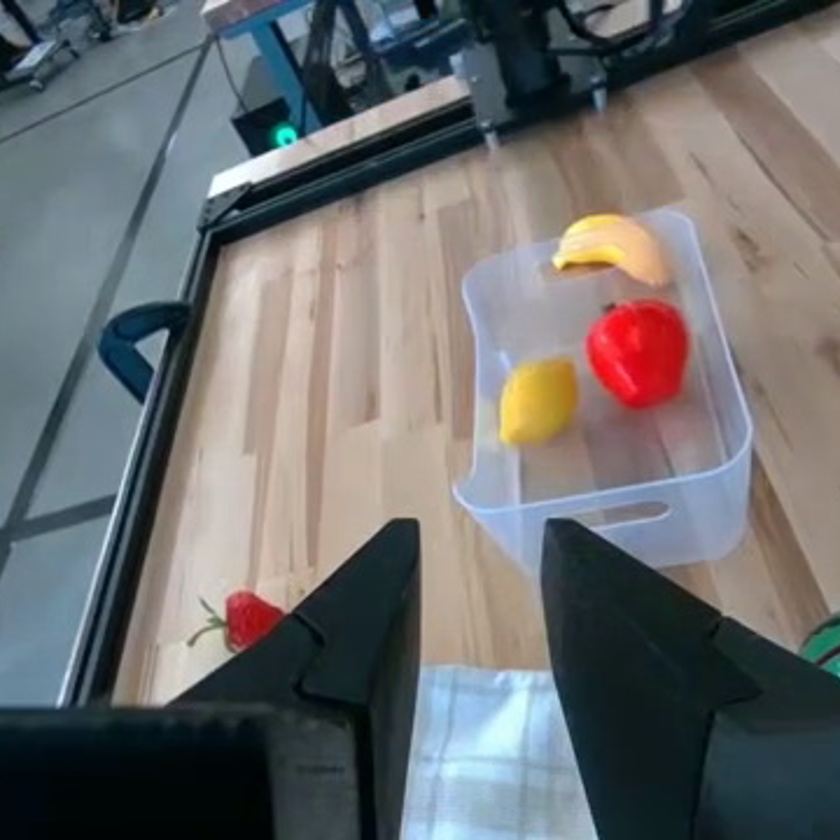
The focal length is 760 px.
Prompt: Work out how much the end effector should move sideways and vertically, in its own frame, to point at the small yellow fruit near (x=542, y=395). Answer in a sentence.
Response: In the tool frame, pointing the fingers straight at the small yellow fruit near (x=542, y=395) calls for a shift of 6.1 cm to the right and 8.6 cm down.

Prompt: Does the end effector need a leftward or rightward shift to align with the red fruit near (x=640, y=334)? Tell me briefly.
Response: Should be right.

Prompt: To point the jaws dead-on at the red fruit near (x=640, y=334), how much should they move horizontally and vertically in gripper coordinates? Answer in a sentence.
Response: The in-plane displacement from the gripper axis to the red fruit near (x=640, y=334) amounts to 11.4 cm to the right and 4.4 cm down.

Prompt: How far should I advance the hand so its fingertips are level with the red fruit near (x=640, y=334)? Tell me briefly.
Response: Something like 33.6 cm.

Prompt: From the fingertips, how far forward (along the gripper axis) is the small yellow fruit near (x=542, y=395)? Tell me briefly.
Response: 35.0 cm from the fingertips.

